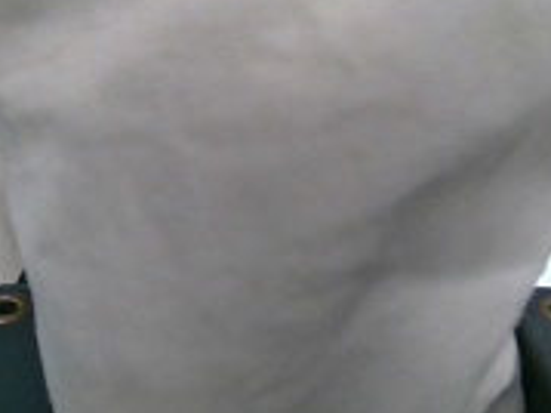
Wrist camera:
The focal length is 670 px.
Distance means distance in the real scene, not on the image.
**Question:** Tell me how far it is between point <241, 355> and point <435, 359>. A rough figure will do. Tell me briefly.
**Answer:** Somewhere around 2 centimeters.

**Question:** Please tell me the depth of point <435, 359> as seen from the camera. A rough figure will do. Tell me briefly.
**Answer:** 7 centimeters, roughly.

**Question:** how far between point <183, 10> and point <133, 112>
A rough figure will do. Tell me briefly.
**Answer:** Approximately 1 centimeter.

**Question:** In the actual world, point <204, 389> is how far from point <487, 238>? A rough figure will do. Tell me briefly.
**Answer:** Looks like 3 centimeters.

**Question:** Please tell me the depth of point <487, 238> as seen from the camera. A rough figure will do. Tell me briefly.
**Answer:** 7 centimeters from the camera.

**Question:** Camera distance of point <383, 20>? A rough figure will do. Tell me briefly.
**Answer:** Around 6 centimeters.

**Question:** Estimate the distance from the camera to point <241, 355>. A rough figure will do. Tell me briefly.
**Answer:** 6 centimeters, roughly.

